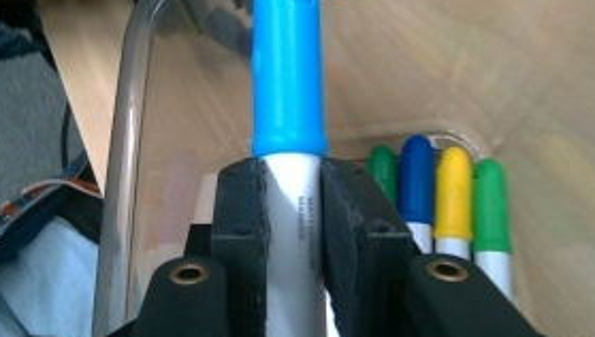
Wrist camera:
How far back from the lens is the spot at (124, 199)? Tell me briefly. -> Estimated at 0.131 meters.
Looking at this photo, is the spot at (3, 299) farther from the camera than the spot at (387, 318)? -> yep
What's the distance to the spot at (58, 90) from the camera position? Tell me briefly. -> It's about 1.031 meters away.
depth check: the spot at (120, 15) vs the spot at (574, 252), which is farther
Tell me briefly. -> The spot at (120, 15), it's more distant.
What is the distance between the spot at (58, 90) and the spot at (3, 299), measured point to point? Tell me briefly. -> The distance is about 0.855 meters.
How far do you reckon the spot at (387, 318) is from the spot at (124, 199)? Tell me briefly. -> Around 0.085 meters, point to point.
How much distance separates the camera from the spot at (461, 139)? Tell me briefly. -> Close to 0.260 meters.
